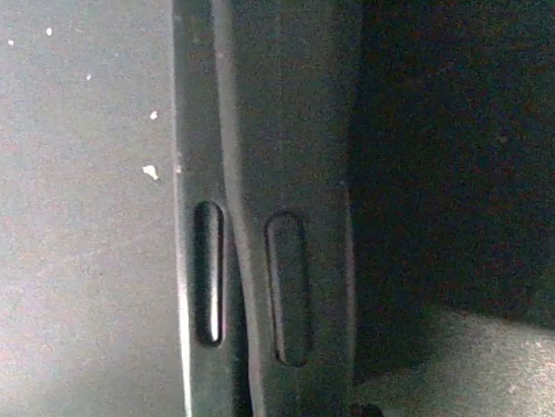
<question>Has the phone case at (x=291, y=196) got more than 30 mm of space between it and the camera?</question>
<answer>Yes.</answer>
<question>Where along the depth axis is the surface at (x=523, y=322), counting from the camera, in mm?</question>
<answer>99 mm from the camera.</answer>
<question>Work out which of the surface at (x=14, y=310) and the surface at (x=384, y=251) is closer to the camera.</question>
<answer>It's the surface at (x=384, y=251).</answer>
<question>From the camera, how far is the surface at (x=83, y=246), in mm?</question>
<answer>It's roughly 207 mm from the lens.</answer>
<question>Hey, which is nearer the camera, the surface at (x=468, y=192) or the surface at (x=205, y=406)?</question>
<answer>It's the surface at (x=205, y=406).</answer>
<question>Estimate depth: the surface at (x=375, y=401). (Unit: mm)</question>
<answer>131 mm or so.</answer>
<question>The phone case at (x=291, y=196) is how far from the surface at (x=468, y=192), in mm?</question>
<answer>It's about 57 mm.</answer>
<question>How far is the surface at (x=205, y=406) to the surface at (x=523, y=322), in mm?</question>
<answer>About 65 mm.</answer>
